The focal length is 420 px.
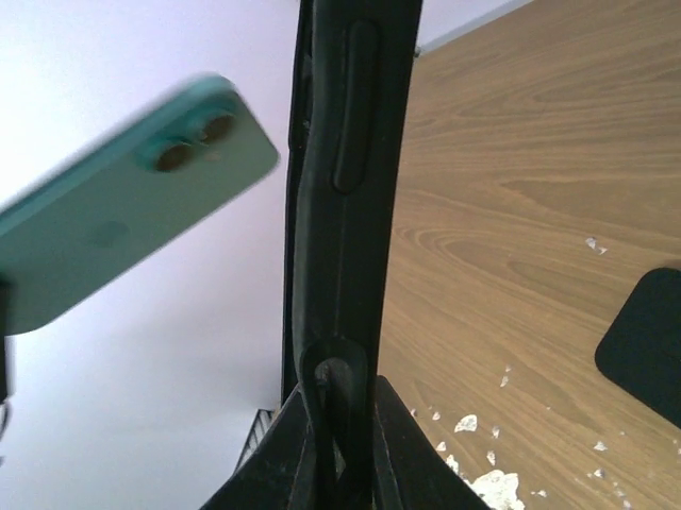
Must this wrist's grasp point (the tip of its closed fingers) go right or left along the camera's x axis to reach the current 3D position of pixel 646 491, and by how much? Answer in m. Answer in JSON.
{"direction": "right", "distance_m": 0.165}

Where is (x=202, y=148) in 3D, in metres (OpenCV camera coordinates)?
(-0.049, -0.038, 0.146)

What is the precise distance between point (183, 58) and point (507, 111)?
0.493 m

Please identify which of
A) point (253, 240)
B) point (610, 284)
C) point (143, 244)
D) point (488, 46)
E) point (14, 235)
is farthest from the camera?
point (253, 240)

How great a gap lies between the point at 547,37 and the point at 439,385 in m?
0.363

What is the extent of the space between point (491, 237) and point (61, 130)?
0.616 metres

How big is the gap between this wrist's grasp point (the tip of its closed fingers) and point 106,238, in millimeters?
115

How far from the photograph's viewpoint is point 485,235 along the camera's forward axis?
405 millimetres

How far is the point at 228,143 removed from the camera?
15.1cm

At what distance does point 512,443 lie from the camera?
0.304m

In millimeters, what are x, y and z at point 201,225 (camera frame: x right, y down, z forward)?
(-236, -52, 700)

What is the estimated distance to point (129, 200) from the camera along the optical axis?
147 millimetres

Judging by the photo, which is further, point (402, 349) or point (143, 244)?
point (402, 349)

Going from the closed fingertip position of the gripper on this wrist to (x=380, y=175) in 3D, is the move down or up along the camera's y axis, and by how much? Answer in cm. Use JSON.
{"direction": "up", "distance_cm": 4.2}

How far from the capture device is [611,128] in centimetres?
31.7

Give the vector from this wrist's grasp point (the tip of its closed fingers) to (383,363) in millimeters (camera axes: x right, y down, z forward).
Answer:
(48, 93, 394)

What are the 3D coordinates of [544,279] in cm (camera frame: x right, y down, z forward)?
(16.0, 1.8, 32.7)

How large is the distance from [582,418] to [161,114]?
11.53 inches

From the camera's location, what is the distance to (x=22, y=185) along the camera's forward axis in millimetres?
601

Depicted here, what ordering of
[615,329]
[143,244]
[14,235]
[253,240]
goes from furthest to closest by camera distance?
[253,240]
[615,329]
[143,244]
[14,235]

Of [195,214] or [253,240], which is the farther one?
[253,240]

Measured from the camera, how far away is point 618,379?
0.245 metres

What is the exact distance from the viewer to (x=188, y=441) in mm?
777

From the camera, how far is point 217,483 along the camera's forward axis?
2.690 feet

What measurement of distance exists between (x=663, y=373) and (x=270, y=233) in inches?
23.96
